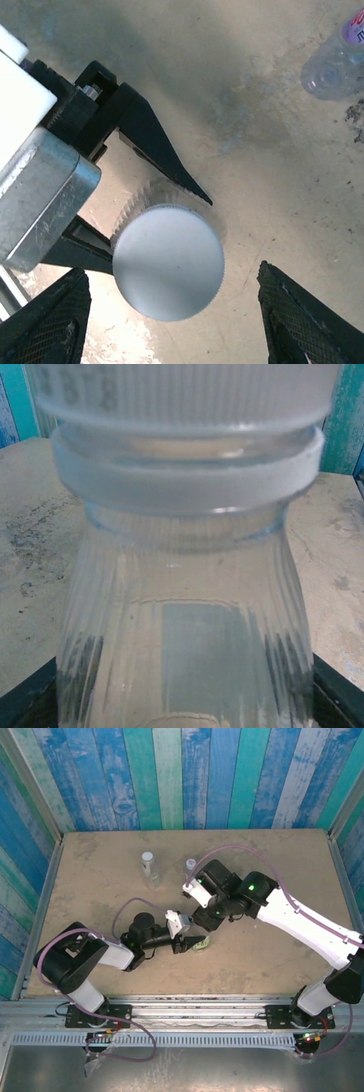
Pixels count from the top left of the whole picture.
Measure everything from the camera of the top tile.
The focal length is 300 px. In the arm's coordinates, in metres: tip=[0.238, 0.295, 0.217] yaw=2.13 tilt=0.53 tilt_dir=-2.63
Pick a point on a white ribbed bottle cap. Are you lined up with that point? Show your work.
White ribbed bottle cap: at (167, 263)
Where the gripper would land: (174, 281)
Gap right in the image: about -0.002 m
Gap up in the image: about 0.007 m
Image right, in the arm's axes = (cos(yaw), sin(yaw)) = (cos(2.13), sin(2.13)) = (-0.531, 0.848)
Image up, in the arm's axes = (-sin(yaw), cos(yaw)) = (-0.848, -0.531)
Move = gap right * image right + gap up * image up = -0.002 * (-0.531, 0.848) + 0.007 * (-0.848, -0.531) = (-0.005, -0.005) m
Target = tip + move = (0.238, 0.295) + (-0.005, -0.005) = (0.233, 0.290) m
Distance to move = sqrt((-0.005)^2 + (-0.005)^2) = 0.007 m
Lined up (within 0.02 m)? 0.007 < 0.02, so yes
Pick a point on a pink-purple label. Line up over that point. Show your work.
Pink-purple label: at (354, 41)
Where the gripper would land: (174, 281)
Gap right in the image: about 0.135 m
Gap up in the image: about 0.136 m
Image right, in the arm's axes = (cos(yaw), sin(yaw)) = (cos(2.13), sin(2.13)) = (-0.531, 0.848)
Image up, in the arm's axes = (-sin(yaw), cos(yaw)) = (-0.848, -0.531)
Move = gap right * image right + gap up * image up = 0.135 * (-0.531, 0.848) + 0.136 * (-0.848, -0.531) = (-0.187, 0.042) m
Target = tip + move = (0.238, 0.295) + (-0.187, 0.042) = (0.051, 0.337) m
Distance to move = sqrt((-0.187)^2 + 0.042^2) = 0.192 m
Already lined up (within 0.02 m)? 0.192 >= 0.02, so no
